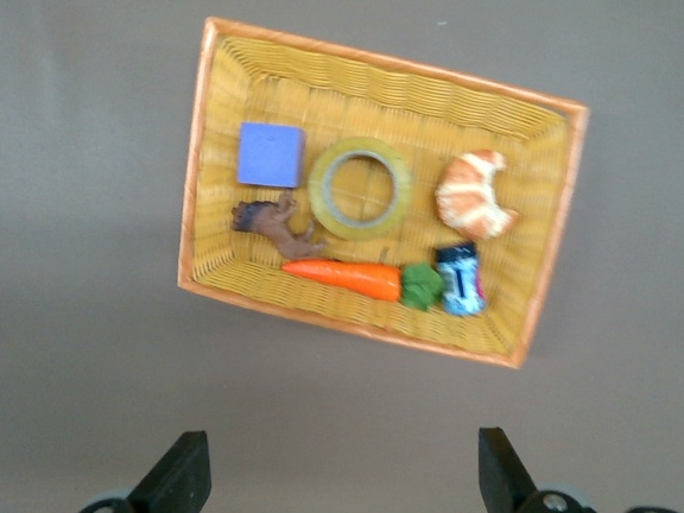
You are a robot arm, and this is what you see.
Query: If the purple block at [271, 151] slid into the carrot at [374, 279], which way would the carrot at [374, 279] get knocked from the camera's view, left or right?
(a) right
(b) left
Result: (a) right
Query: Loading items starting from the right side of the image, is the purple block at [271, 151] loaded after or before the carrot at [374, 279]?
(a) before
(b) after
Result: (b) after
